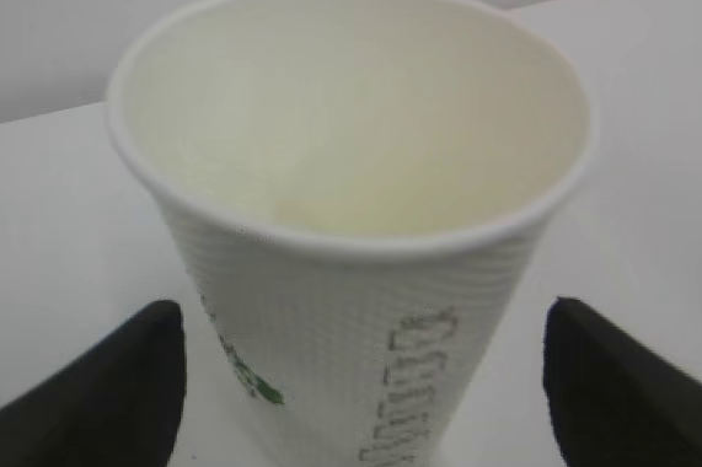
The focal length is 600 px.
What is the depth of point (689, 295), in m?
0.226
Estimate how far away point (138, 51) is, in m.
0.117
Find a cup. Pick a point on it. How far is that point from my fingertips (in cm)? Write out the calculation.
Where the fingertips would meet: at (365, 344), depth ≈ 12.0 cm
Cup: at (358, 150), depth ≈ 16.8 cm
Ahead = object depth − fingertip depth = 16.8 − 12.0 = 4.8 cm
Right of the fingertips ≈ -0.1 cm
Down from the fingertips ≈ -4.1 cm
Total distance = √(ahead² + right² + down²) = √(4.8² + (-0.1)² + (-4.1)²) = 6.3 cm
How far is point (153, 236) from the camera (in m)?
0.243
